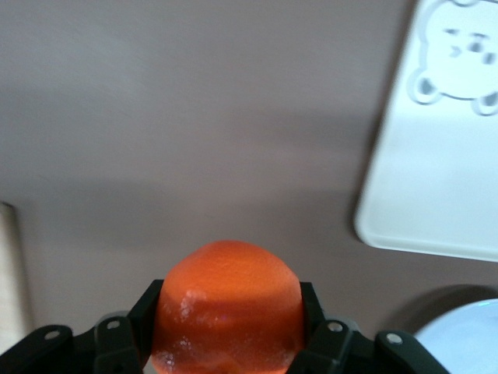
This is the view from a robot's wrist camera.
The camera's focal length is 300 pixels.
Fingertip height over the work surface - 6.3 inches
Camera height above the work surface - 11.8 inches
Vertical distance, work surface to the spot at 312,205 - 0.0 inches
